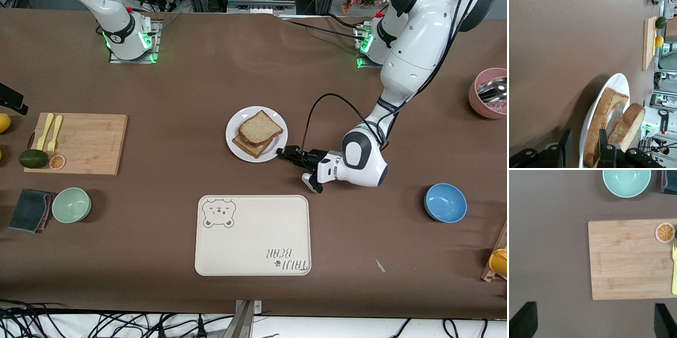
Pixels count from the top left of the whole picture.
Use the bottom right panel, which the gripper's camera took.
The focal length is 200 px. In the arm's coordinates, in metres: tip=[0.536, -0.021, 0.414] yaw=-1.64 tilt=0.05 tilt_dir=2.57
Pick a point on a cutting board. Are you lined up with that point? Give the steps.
Cutting board: at (635, 260)
Spot straight below the gripper: (609, 233)
Gap right in the image: about 0.075 m
Gap up in the image: about -0.081 m
Image right, in the arm's axes = (cos(yaw), sin(yaw)) = (cos(-1.64), sin(-1.64)) = (-0.069, -0.998)
Image up, in the arm's axes = (-sin(yaw), cos(yaw)) = (0.998, -0.069)
Move = gap right * image right + gap up * image up = 0.075 * (-0.069, -0.998) + (-0.081) * (0.998, -0.069) = (-0.086, -0.069) m
Target = tip + move = (0.536, -0.021) + (-0.086, -0.069) = (0.450, -0.090) m
Distance to move = sqrt((-0.086)^2 + (-0.069)^2) = 0.110 m
Lined up (within 0.02 m)? 0.110 >= 0.02, so no
